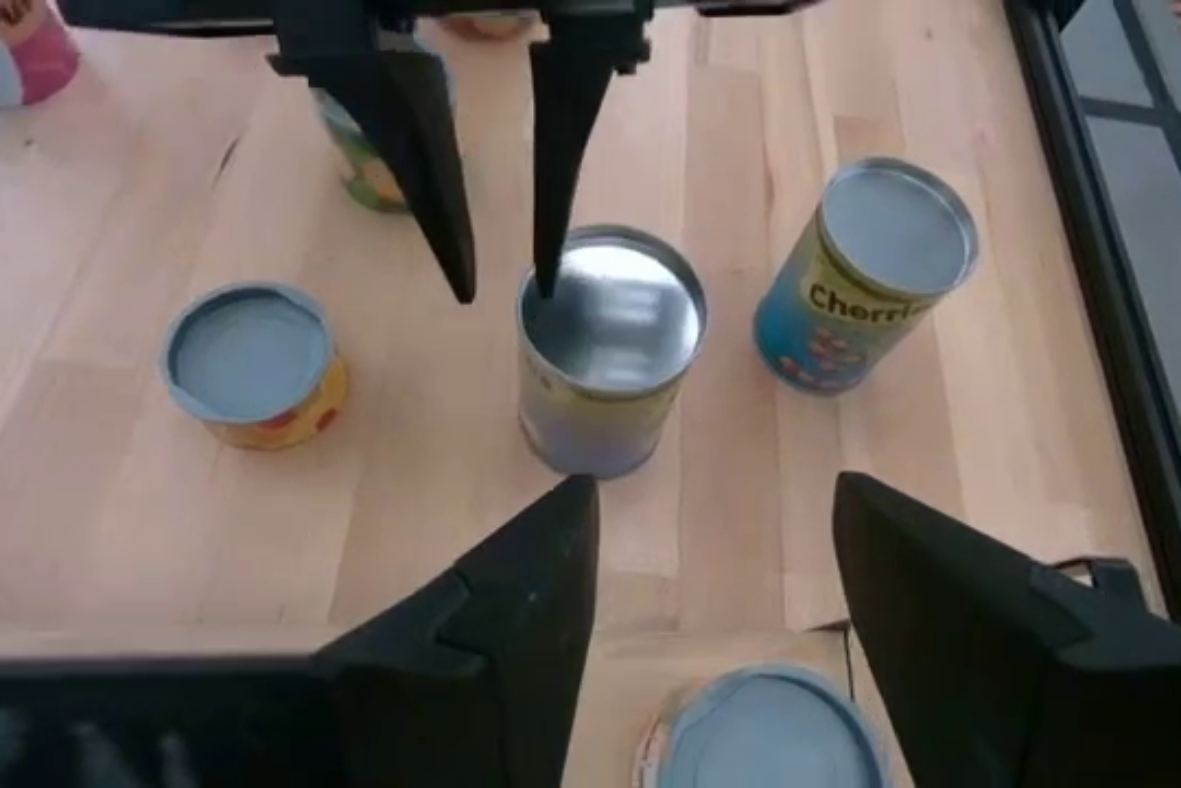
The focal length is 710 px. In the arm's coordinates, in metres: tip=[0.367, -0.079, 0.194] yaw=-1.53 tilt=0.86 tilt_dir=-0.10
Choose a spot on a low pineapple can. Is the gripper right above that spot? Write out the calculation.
Low pineapple can: pixel (254, 362)
Where the gripper would land: (617, 656)
Error right in the picture ≈ -0.151 m
Error up in the picture ≈ 0.111 m
Picture right, in the arm's axes = (cos(yaw), sin(yaw)) = (cos(-1.53), sin(-1.53)) = (0.041, -0.999)
Picture up, in the arm's axes = (-sin(yaw), cos(yaw)) = (0.999, 0.041)
Move = error right × picture right + error up × picture up = -0.151 × (0.041, -0.999) + 0.111 × (0.999, 0.041) = (0.105, 0.155) m
New position = tip + move = (0.367, -0.079) + (0.105, 0.155) = (0.472, 0.076) m
Length of the move = √(0.105² + 0.155²) = 0.187 m
Lined up (within 0.02 m)? 0.187 ≥ 0.02, so no
